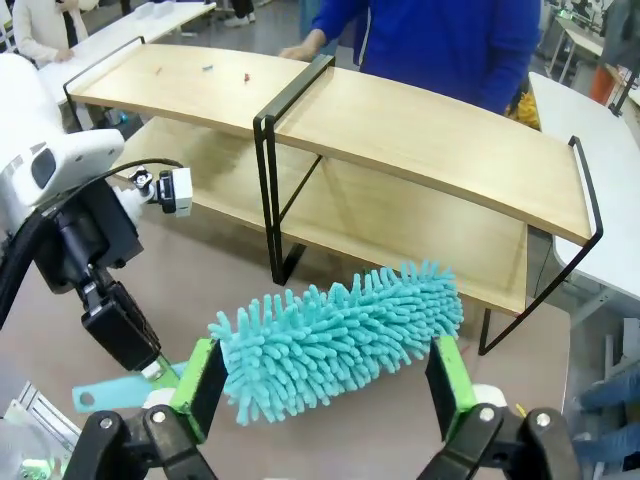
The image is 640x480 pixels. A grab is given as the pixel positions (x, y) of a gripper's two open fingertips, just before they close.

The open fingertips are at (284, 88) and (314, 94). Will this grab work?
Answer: Yes

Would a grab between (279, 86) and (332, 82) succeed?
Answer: Yes

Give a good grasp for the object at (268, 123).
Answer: [[276, 87], [318, 100]]

